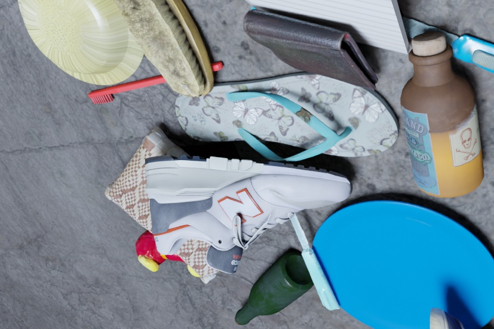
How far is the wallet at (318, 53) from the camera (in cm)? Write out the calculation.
Opposite edges: (244, 29), (368, 64)
Physical size across the line of sight ≈ 12.1 cm
Size in pixels = √((368 - 244)² + (64 - 29)²) = 129 px
Focal length ≈ 550 px
Distance from the camera = focal length · physical size / size in pixels = 550 · 12.1 / 129 = 51.6 cm
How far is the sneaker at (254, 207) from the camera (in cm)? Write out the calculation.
Opposite edges: (145, 174), (350, 192)
Physical size across the line of sight ≈ 23.4 cm
Size in pixels = √((350 - 145)² + (192 - 174)²) = 206 px
Distance from the camera = focal length · physical size / size in pixels = 550 · 23.4 / 206 = 62.5 cm
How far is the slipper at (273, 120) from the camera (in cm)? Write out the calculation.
Opposite edges: (176, 98), (398, 123)
Physical size across the line of sight ≈ 24.7 cm
Size in pixels = √((398 - 176)² + (123 - 98)²) = 223 px
Distance from the camera = focal length · physical size / size in pixels = 550 · 24.7 / 223 = 60.9 cm
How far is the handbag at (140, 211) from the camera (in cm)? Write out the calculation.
Opposite edges: (110, 184), (215, 276)
Physical size across the line of sight ≈ 18.1 cm
Size in pixels = √((215 - 110)² + (276 - 184)²) = 140 px
Distance from the camera = focal length · physical size / size in pixels = 550 · 18.1 / 140 = 71.1 cm
